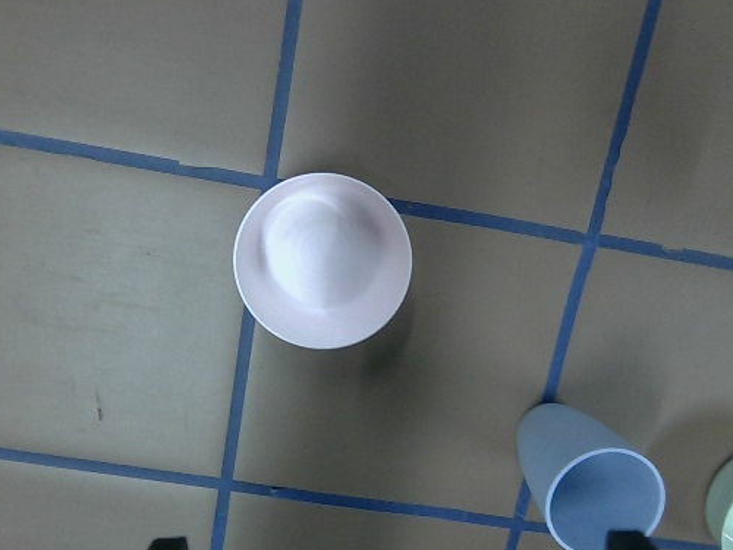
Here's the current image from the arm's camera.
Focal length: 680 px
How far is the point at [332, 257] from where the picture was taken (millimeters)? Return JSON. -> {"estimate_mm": 496}
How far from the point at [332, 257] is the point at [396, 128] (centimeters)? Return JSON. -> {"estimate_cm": 10.2}
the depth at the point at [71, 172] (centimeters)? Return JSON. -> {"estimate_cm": 47.3}
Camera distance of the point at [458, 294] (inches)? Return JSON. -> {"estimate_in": 20.1}
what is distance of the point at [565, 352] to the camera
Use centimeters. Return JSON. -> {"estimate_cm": 52.8}
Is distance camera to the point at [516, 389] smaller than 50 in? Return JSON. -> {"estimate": true}
